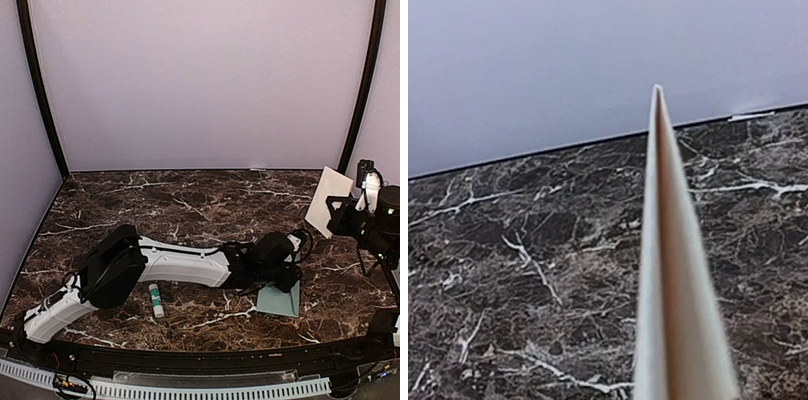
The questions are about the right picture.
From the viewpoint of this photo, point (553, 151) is seventy-eight centimetres away.
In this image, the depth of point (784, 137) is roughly fifty-six centimetres.
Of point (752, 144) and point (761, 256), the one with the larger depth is point (752, 144).
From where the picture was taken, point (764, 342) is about thirty-eight centimetres away.
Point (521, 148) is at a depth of eighty centimetres.
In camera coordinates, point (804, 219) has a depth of forty-six centimetres.
